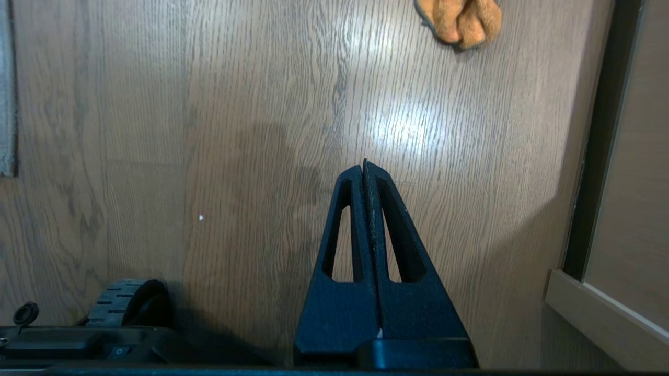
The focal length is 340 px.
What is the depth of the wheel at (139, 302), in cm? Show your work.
Physical size: about 10.7 cm
Opposite edges: (97, 302), (170, 303)
Apparent size = sqrt((170 - 97)^2 + (303 - 302)^2) = 73 px
Distance = focal length * physical size / apparent size = 340 * 10.7 / 73 = 49.8 cm
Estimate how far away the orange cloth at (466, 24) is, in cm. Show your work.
Physical size: about 9.9 cm
Opposite edges: (427, 24), (500, 24)
Apparent size = 500 - 427 = 73 px
Distance = focal length * physical size / apparent size = 340 * 9.9 / 73 = 46.1 cm
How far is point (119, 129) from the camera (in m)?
0.531
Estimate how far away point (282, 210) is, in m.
0.542
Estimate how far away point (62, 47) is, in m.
0.514
